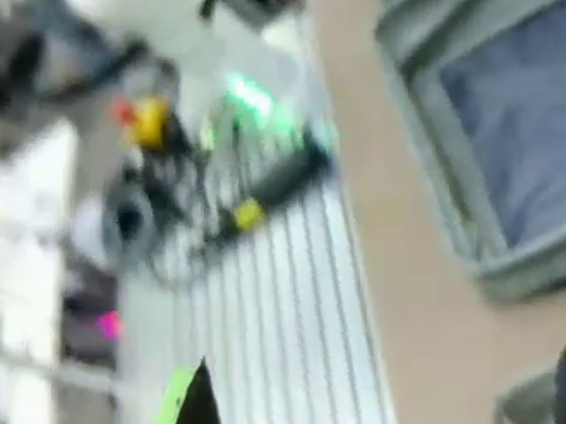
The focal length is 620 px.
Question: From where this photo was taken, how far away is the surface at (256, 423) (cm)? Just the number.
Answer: 73.3

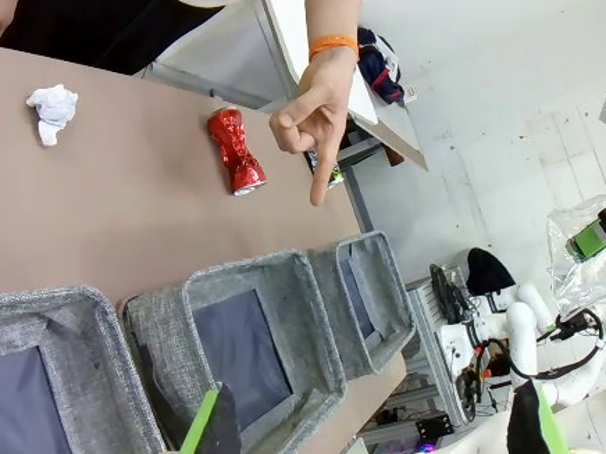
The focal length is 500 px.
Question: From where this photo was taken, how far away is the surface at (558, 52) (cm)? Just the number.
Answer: 303.3

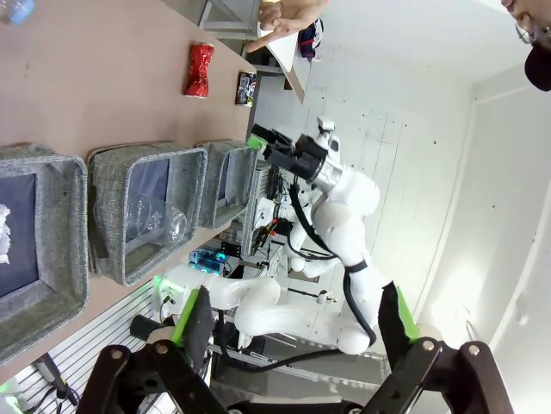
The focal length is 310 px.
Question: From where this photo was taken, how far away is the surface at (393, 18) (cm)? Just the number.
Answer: 203.4

